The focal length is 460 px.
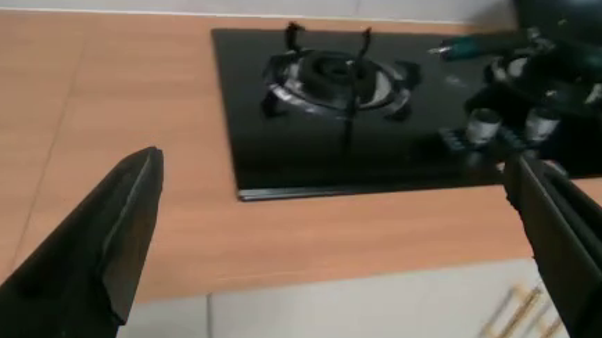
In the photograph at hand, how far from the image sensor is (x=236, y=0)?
2.705ft

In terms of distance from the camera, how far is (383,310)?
506mm

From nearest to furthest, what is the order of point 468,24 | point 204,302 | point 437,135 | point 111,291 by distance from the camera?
point 111,291 → point 204,302 → point 437,135 → point 468,24

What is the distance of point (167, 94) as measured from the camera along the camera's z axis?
59.5cm

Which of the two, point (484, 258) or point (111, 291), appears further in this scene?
point (484, 258)

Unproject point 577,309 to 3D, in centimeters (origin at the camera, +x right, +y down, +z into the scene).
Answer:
(5.7, 2.9, 9.2)

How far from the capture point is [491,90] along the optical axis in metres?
0.711

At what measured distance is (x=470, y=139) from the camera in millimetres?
603

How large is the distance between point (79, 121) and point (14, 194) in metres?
0.130

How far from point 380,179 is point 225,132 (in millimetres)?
193

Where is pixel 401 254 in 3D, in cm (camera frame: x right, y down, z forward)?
(9.9, 8.4, 44.3)

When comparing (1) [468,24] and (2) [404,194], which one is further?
(1) [468,24]

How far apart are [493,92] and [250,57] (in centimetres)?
38.2

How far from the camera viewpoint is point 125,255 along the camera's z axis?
99mm

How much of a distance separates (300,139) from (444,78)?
0.313m

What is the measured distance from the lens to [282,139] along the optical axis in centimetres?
54.4

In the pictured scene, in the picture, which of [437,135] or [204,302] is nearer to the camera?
[204,302]

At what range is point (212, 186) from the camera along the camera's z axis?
471mm

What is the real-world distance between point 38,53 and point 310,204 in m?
0.464

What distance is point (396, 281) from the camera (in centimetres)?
45.6

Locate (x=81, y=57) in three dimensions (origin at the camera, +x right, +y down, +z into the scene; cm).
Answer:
(-31.4, -16.0, 65.0)

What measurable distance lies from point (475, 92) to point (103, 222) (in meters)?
0.696

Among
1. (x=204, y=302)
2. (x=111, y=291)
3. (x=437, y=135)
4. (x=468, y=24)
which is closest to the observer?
(x=111, y=291)
